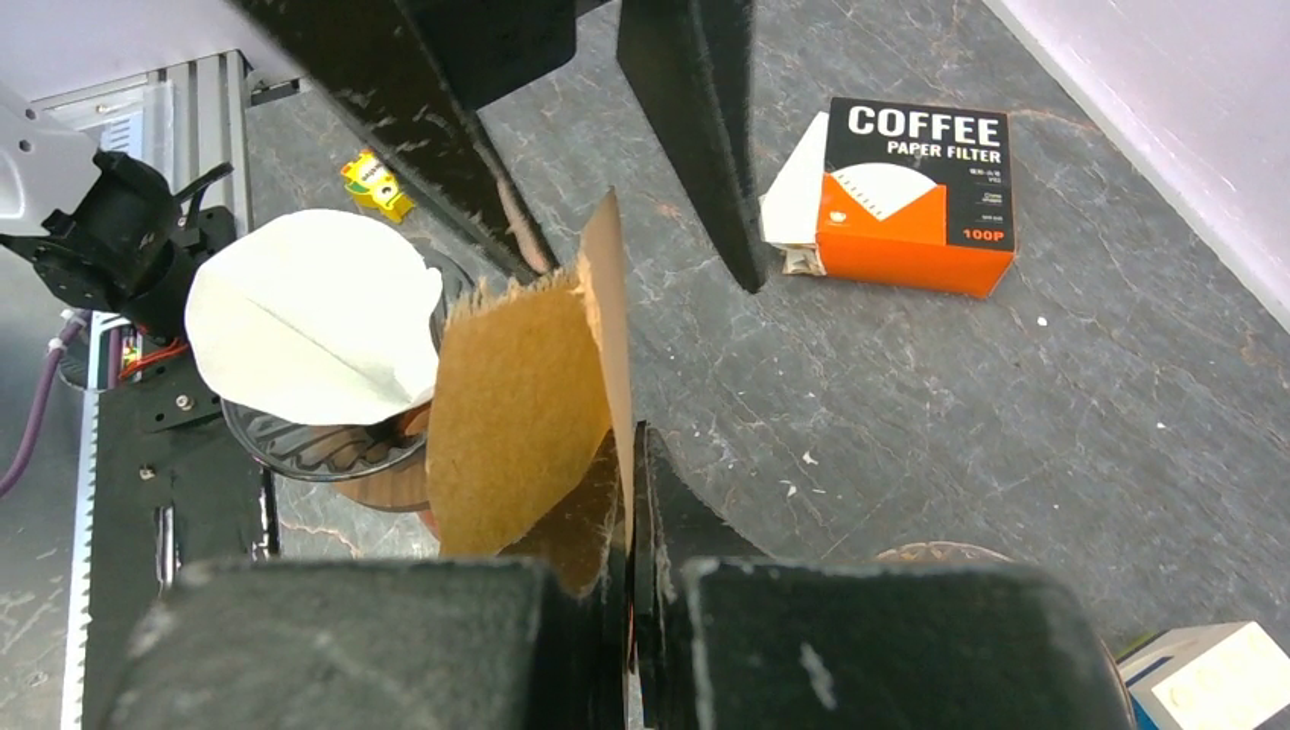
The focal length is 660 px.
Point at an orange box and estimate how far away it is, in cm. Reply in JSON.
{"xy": [902, 221], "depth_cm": 44.9}
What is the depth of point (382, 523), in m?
0.435
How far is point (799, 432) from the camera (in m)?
0.444
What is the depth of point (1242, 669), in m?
0.300
